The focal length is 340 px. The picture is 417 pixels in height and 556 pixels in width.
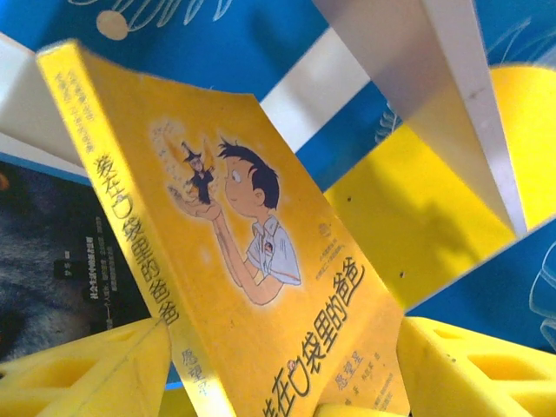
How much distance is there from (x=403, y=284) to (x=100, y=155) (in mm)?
386

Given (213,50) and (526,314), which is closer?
(213,50)

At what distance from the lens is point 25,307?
0.601 feet

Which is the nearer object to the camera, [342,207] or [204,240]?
[204,240]

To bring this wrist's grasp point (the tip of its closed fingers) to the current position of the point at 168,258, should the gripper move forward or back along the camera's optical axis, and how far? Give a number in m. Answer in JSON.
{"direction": "forward", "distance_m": 0.022}

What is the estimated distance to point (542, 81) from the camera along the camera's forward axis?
375 millimetres

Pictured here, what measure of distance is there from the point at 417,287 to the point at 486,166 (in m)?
0.25

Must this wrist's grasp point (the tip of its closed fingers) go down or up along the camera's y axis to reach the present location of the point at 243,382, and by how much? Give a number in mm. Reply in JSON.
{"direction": "down", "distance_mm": 29}

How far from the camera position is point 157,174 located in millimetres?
131

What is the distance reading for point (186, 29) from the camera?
458 millimetres

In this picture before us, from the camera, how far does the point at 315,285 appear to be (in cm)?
18.7

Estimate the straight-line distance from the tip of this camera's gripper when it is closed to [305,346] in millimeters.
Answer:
75

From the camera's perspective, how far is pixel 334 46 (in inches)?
20.82

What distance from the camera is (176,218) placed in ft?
0.43

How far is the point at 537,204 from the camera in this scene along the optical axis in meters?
0.36

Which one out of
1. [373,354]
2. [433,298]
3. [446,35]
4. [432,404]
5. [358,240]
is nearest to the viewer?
[432,404]

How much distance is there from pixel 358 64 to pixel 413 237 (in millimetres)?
308

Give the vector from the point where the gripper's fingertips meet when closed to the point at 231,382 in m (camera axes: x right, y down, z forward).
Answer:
(-0.018, 0.026, 0.025)

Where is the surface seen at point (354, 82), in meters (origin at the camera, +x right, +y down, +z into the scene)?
(0.129, -0.214, 0.582)

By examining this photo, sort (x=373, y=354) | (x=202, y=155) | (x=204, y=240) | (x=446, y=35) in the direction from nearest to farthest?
(x=446, y=35) → (x=204, y=240) → (x=202, y=155) → (x=373, y=354)

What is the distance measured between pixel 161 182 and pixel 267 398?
9.3cm

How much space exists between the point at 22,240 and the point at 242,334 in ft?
0.52

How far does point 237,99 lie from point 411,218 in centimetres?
29.9

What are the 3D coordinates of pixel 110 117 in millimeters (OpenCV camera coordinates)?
(-57, -31, 115)

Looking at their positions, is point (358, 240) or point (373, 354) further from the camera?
point (358, 240)

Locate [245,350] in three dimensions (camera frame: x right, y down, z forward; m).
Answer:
(-0.013, 0.055, 0.132)

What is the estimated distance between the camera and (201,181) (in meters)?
0.15
